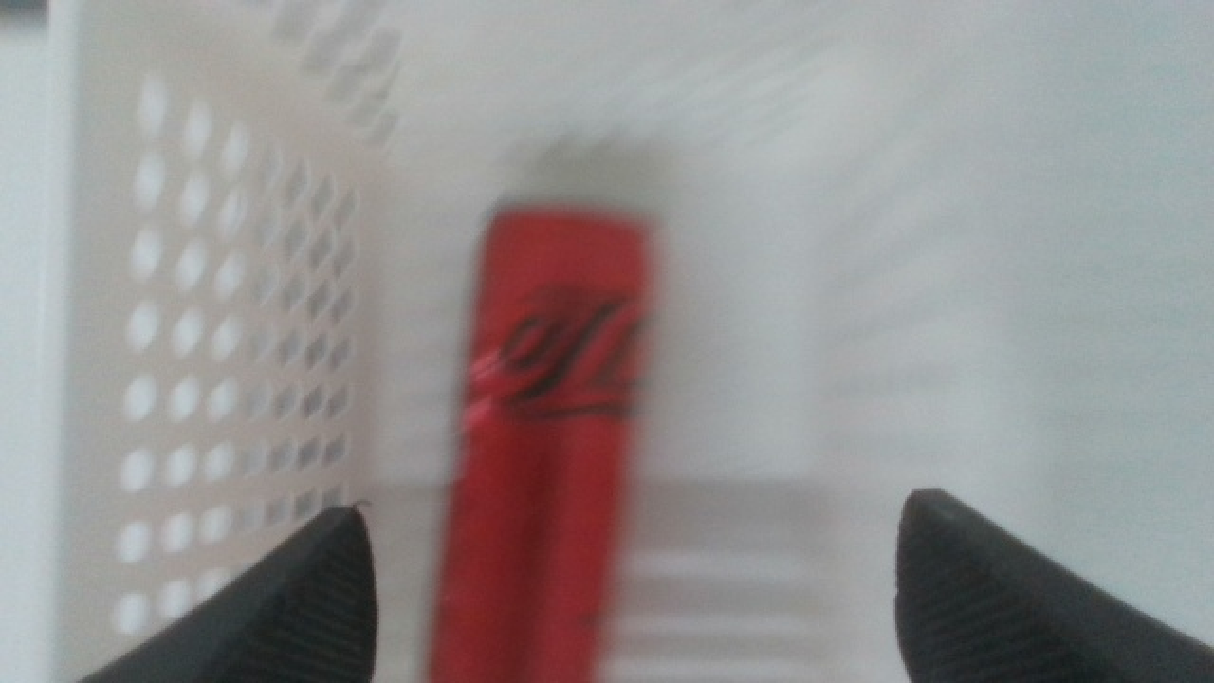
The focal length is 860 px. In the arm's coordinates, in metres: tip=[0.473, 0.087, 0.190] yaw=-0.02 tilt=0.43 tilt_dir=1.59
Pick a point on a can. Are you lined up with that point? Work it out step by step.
Can: at (551, 437)
Where the gripper would land: (635, 486)
Gap right in the picture ≈ -0.022 m
Gap up in the picture ≈ 0.015 m
Picture right, in the arm's axes = (cos(yaw), sin(yaw)) = (cos(-0.02), sin(-0.02)) = (1.000, -0.020)
Picture up, in the arm's axes = (-sin(yaw), cos(yaw)) = (0.020, 1.000)
Move = gap right × picture right + gap up × picture up = -0.022 × (1.000, -0.020) + 0.015 × (0.020, 1.000) = (-0.022, 0.015) m
New position = tip + move = (0.473, 0.087) + (-0.022, 0.015) = (0.451, 0.102) m
Length of the move = √((-0.022)² + 0.015²) = 0.027 m
Lined up (within 0.02 m)? 0.027 ≥ 0.02, so no
